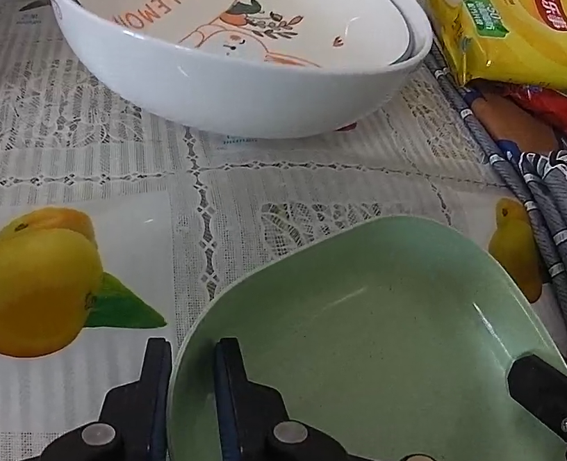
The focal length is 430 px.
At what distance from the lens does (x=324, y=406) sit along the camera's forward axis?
14.3 centimetres

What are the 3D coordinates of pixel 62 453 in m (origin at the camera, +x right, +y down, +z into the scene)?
(-0.038, 0.041, 0.062)

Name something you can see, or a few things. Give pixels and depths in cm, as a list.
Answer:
- white bowl (231,93): 14.7 cm
- green plate (378,351): 16.0 cm
- lemon bowl (240,2): 25.0 cm

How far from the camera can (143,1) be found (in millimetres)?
219

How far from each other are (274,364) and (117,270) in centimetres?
6.6

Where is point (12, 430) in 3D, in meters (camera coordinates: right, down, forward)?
(-0.083, 0.065, 0.106)

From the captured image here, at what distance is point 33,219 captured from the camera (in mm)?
145

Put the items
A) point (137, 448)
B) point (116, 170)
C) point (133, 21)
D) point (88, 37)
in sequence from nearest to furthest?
point (137, 448), point (88, 37), point (116, 170), point (133, 21)

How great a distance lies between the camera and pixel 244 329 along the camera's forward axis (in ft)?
0.454

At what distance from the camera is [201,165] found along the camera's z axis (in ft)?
0.606

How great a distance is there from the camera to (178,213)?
6.59 inches

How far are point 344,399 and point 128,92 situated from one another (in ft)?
0.473

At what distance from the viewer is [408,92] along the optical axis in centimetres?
27.4

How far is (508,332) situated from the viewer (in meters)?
0.164

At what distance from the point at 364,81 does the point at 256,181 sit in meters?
0.066

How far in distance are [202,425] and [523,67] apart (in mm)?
297

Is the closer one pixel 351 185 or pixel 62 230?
pixel 62 230

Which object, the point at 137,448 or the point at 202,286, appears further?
the point at 202,286
